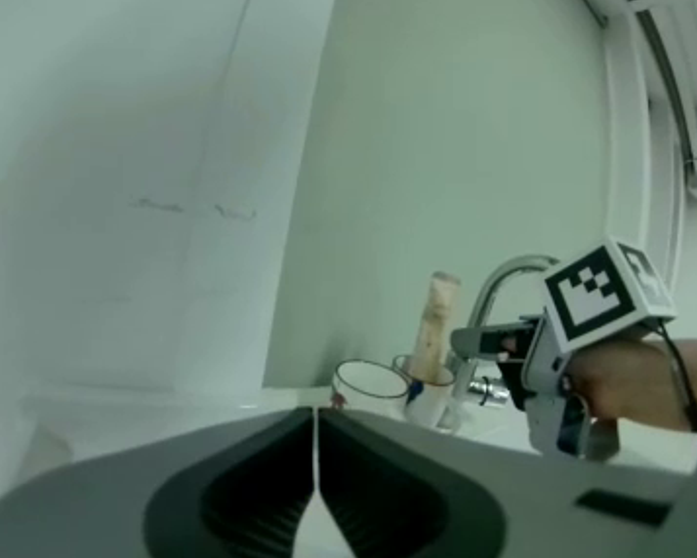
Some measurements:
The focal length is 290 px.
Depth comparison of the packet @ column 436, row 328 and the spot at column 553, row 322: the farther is the packet @ column 436, row 328.
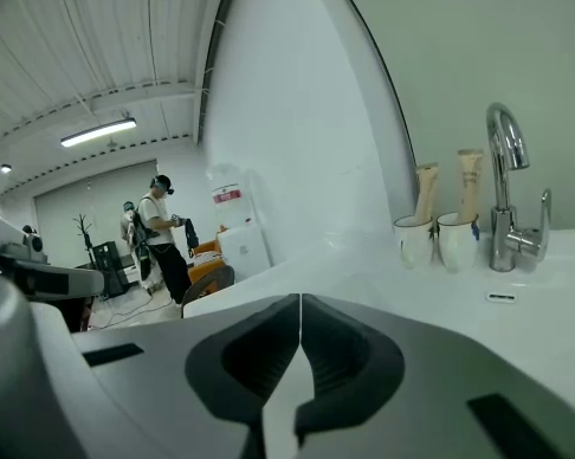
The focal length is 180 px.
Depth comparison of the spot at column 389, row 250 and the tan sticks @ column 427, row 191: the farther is the spot at column 389, row 250.
